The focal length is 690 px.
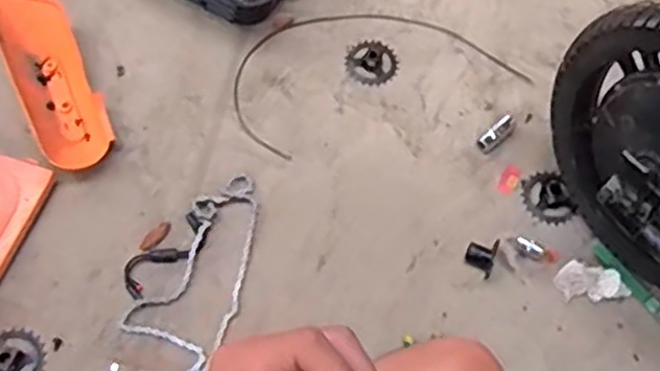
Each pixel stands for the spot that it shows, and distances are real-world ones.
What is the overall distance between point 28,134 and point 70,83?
0.102 meters

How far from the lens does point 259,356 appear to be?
32.5 centimetres

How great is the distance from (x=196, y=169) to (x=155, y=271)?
0.164m

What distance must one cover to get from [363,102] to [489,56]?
23.5 cm

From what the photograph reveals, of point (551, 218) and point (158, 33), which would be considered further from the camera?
point (158, 33)

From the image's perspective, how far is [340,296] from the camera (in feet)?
3.187

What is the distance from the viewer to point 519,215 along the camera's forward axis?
1.034 metres

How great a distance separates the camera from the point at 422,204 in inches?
40.76

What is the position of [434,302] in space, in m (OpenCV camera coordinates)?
(0.146, 0.163, 0.969)

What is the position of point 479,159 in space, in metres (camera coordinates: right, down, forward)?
(0.231, -0.040, 1.072)

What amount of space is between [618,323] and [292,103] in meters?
0.576

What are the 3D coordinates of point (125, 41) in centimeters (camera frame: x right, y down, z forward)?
(-33.6, -23.7, 113.6)

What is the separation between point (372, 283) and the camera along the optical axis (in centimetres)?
98.1

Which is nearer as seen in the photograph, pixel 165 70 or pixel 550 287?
pixel 550 287

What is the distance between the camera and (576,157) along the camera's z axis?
995 mm

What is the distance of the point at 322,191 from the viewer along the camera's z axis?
1029 mm

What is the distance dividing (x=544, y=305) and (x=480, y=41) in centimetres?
46.4

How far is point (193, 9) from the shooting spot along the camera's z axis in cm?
117.4

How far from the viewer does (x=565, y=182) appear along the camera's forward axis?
1028 mm

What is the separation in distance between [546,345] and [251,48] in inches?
25.29

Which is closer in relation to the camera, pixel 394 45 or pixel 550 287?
pixel 550 287
